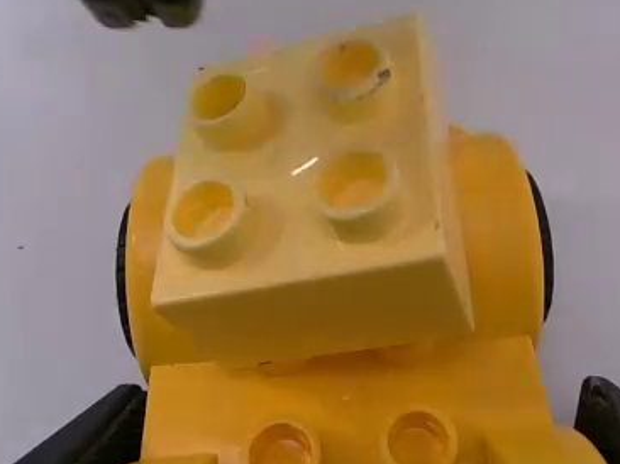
Should the operator aim the camera further left or right to frame the black wheel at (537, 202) in the middle?
Options: left | right
-> right
In a per-half count of items, which half's total, left or right, does the black wheel add to?
Options: left | right
-> right
